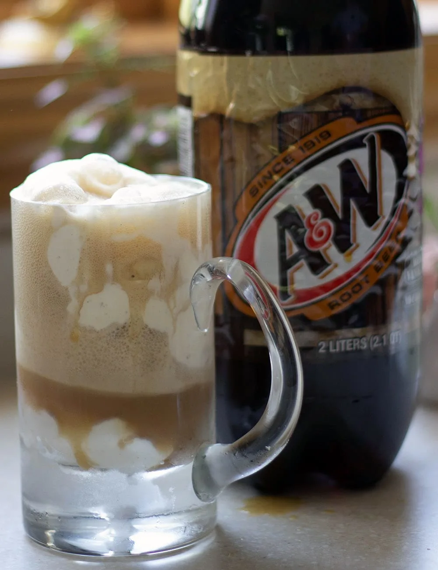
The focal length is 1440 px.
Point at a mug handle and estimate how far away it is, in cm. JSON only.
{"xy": [282, 382], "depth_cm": 54.3}
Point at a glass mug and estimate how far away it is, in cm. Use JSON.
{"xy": [130, 372], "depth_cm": 54.2}
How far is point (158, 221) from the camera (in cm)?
53.9
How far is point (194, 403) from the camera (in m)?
0.562
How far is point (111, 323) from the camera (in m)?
0.539
